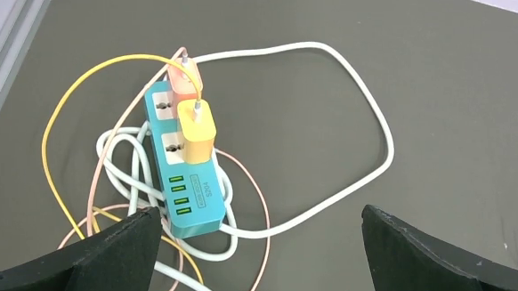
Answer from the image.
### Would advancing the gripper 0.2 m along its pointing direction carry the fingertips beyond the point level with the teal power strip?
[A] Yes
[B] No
A

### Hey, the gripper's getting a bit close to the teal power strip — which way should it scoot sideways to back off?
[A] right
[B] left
A

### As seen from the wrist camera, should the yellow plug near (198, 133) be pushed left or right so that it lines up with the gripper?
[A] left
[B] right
B

